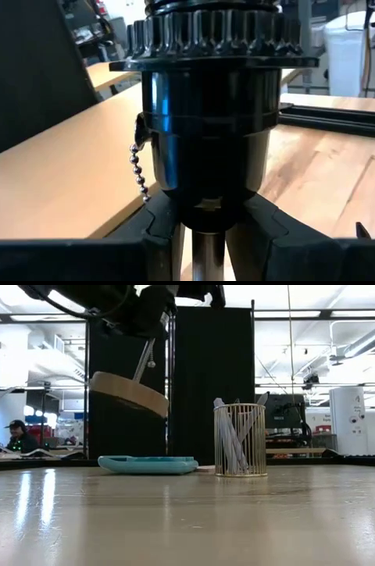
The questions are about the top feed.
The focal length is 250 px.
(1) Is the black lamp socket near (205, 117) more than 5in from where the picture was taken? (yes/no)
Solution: no
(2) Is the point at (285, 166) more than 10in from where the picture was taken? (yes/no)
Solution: yes
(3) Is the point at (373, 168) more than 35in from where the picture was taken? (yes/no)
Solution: no
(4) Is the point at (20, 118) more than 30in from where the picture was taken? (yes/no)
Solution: yes
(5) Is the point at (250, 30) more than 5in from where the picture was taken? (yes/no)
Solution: no
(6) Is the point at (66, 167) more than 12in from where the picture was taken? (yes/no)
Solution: yes
